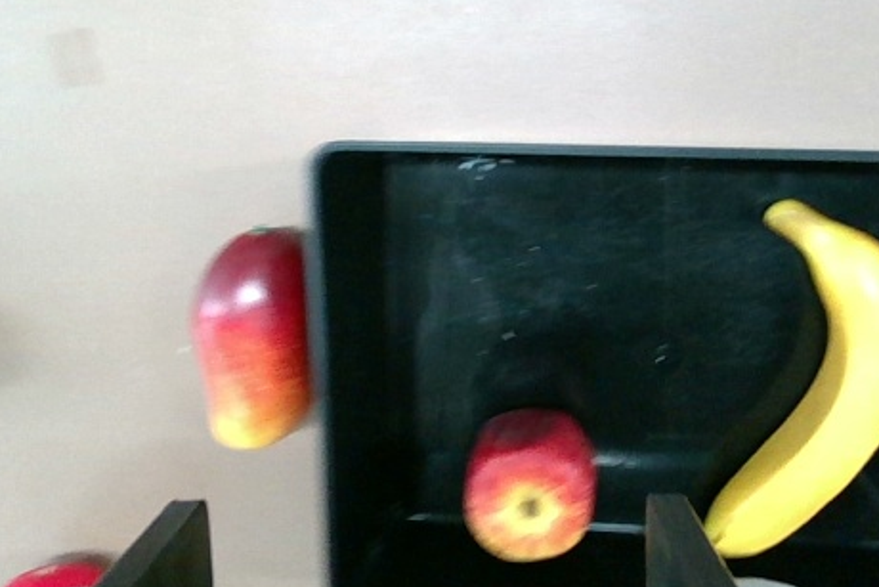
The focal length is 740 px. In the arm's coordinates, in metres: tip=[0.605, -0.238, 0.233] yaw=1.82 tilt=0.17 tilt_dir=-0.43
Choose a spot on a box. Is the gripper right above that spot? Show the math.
Box: at (616, 287)
Going straight down, the gripper lands at: (507, 253)
Error right in the image ≈ 0.058 m
Error up in the image ≈ -0.020 m
Image right, in the arm's axes = (cos(yaw), sin(yaw)) = (cos(1.82), sin(1.82)) = (-0.247, 0.969)
Image up, in the arm's axes = (-sin(yaw), cos(yaw)) = (-0.969, -0.247)
Move = error right · image right + error up · image up = 0.058 · (-0.247, 0.969) + (-0.020) · (-0.969, -0.247) = (0.005, 0.061) m
Target = tip + move = (0.605, -0.238) + (0.005, 0.061) = (0.610, -0.177) m
Length of the move = √(0.005² + 0.061²) = 0.061 m
Lined up (within 0.02 m)? 0.061 ≥ 0.02, so no
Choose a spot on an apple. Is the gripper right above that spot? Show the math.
Apple: at (532, 473)
Going straight down, the gripper lands at: (507, 253)
Error right in the image ≈ 0.014 m
Error up in the image ≈ -0.093 m
Image right, in the arm's axes = (cos(yaw), sin(yaw)) = (cos(1.82), sin(1.82)) = (-0.247, 0.969)
Image up, in the arm's axes = (-sin(yaw), cos(yaw)) = (-0.969, -0.247)
Move = error right · image right + error up · image up = 0.014 · (-0.247, 0.969) + (-0.093) · (-0.969, -0.247) = (0.087, 0.037) m
Target = tip + move = (0.605, -0.238) + (0.087, 0.037) = (0.692, -0.201) m
Length of the move = √(0.087² + 0.037²) = 0.095 m
Lined up (within 0.02 m)? 0.095 ≥ 0.02, so no
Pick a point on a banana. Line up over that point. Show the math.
Banana: at (849, 408)
Going straight down, the gripper lands at: (507, 253)
Error right in the image ≈ 0.163 m
Error up in the image ≈ -0.062 m
Image right, in the arm's axes = (cos(yaw), sin(yaw)) = (cos(1.82), sin(1.82)) = (-0.247, 0.969)
Image up, in the arm's axes = (-sin(yaw), cos(yaw)) = (-0.969, -0.247)
Move = error right · image right + error up · image up = 0.163 · (-0.247, 0.969) + (-0.062) · (-0.969, -0.247) = (0.020, 0.173) m
Target = tip + move = (0.605, -0.238) + (0.020, 0.173) = (0.625, -0.065) m
Length of the move = √(0.020² + 0.173²) = 0.174 m
Lined up to begin with (within 0.02 m)? 0.174 ≥ 0.02, so no
